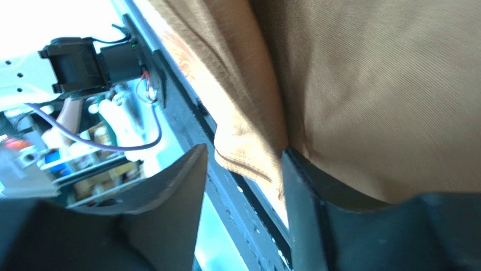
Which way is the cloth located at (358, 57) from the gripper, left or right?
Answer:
Horizontally, the cloth located at (358, 57) is offset from the gripper to the right.
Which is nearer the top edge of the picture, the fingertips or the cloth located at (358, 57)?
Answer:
The cloth located at (358, 57) is closer to the top edge than the fingertips.
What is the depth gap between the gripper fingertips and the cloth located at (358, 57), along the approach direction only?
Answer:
Along where the gripper points, the separation between its tips and the cloth located at (358, 57) is 0.9 cm.
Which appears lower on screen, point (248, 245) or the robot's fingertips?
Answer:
Point (248, 245) is lower in the image.
